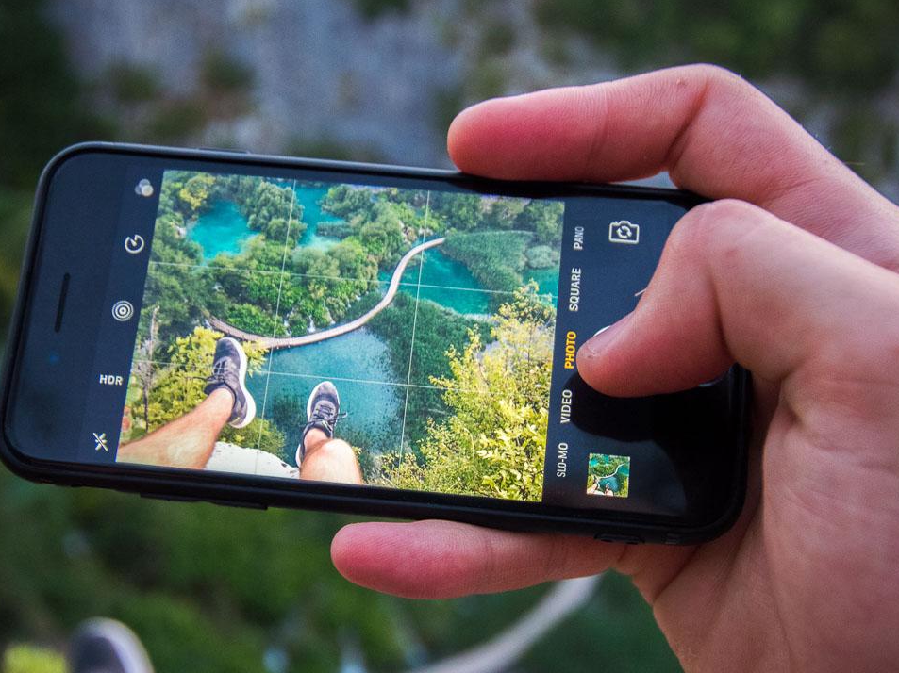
From the viewpoint of this photo, the black smartphone at (356, 347) is 24 cm away.
The surface at (613, 521) is at a depth of 23 cm.
A straight line from the black smartphone at (356, 347) to the surface at (395, 200) would be 3 cm long.
The extra depth of the surface at (395, 200) over the surface at (815, 404) is 4 cm.
The surface at (411, 503) has a depth from the camera of 23 cm.
